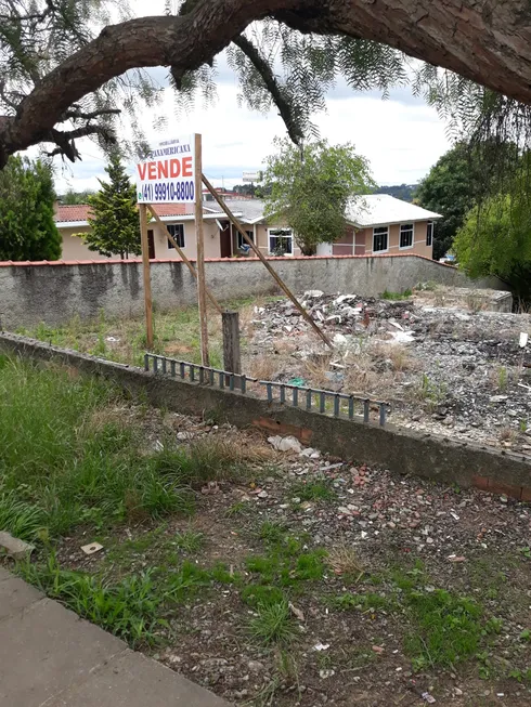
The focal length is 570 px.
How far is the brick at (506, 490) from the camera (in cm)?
351.8
